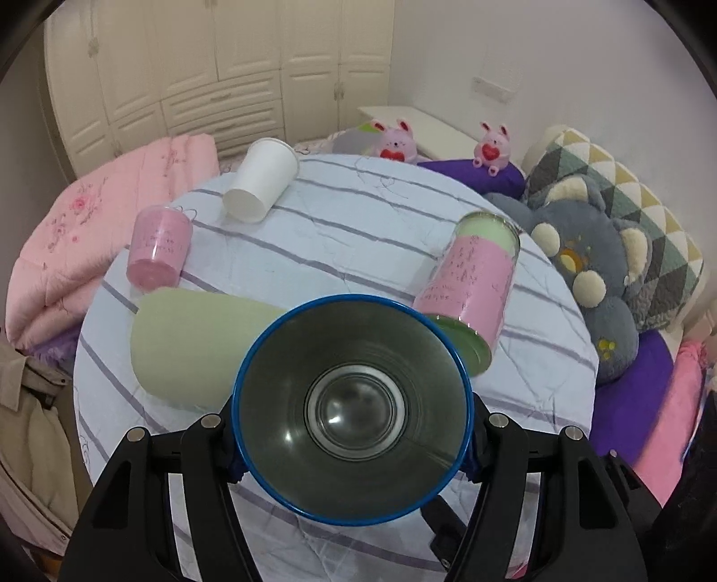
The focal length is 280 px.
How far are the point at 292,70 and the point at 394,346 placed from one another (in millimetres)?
1899

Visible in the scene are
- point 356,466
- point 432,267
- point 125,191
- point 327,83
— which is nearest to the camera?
point 356,466

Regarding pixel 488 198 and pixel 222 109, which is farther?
pixel 222 109

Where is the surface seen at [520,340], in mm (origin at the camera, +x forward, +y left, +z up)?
(205, -146, -39)

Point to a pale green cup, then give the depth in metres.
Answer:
[197, 349], 0.127 metres

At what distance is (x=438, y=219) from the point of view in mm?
301

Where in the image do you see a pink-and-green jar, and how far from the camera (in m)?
(471, 287), 0.160 m

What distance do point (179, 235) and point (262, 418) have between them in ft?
0.714

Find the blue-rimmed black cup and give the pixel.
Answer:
(354, 408)

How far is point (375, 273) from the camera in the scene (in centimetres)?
24.7

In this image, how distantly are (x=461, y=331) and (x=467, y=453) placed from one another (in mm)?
88

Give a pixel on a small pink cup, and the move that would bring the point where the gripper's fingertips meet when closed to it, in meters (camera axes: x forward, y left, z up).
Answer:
(157, 251), offset (0.068, 0.171, 0.073)

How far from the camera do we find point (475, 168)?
2.261 feet

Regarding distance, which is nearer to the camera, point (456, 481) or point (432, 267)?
point (456, 481)

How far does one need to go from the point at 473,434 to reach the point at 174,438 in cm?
9.7

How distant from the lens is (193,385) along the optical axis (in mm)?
128

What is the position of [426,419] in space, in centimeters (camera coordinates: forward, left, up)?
(9.1, -2.7, -4.5)

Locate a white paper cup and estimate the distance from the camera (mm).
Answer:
(262, 179), 264 mm

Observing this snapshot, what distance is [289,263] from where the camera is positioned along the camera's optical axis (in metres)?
0.252

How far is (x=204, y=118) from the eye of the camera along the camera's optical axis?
1.299 metres

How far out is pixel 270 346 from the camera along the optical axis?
0.284 ft

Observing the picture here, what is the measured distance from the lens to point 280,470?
0.075 m
